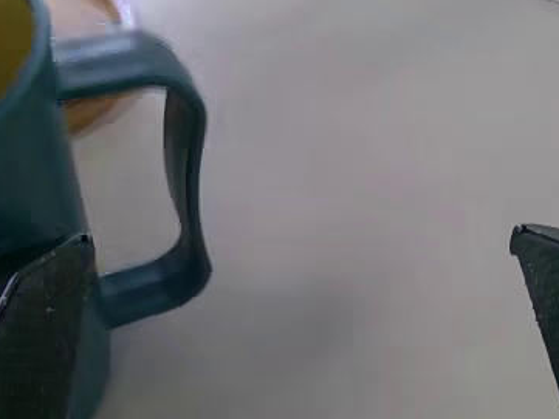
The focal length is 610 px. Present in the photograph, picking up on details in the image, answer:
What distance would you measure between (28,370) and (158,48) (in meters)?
0.067

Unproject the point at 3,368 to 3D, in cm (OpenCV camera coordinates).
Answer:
(-3.0, 1.8, 6.5)

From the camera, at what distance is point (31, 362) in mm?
72

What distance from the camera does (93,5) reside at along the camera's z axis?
273 millimetres

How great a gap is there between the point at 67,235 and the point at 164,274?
4.6 cm

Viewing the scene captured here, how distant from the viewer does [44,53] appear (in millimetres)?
98

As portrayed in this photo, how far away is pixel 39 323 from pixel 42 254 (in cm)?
1.2

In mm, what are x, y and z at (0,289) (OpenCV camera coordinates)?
(-33, 10, 70)

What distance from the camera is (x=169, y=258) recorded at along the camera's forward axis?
143mm

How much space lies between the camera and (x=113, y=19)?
0.867ft

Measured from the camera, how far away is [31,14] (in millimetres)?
106

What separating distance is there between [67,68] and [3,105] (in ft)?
0.075

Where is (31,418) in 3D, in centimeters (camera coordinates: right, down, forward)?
(-3.0, 2.5, 7.1)

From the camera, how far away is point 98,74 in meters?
0.108

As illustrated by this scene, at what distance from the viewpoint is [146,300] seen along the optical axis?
0.137m

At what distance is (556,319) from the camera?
91mm
